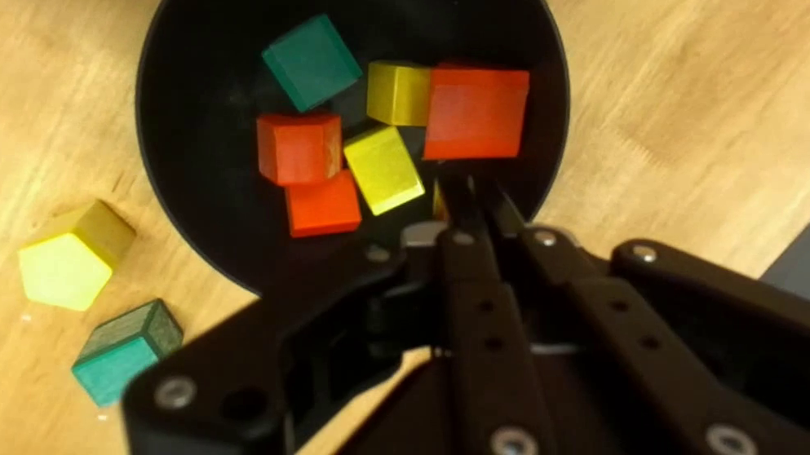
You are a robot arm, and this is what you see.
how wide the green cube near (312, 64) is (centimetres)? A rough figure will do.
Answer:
It measures about 3 centimetres.
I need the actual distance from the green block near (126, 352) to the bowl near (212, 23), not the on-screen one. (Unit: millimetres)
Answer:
Somewhere around 162 millimetres.
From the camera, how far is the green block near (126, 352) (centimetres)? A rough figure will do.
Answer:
It's roughly 29 centimetres from the lens.
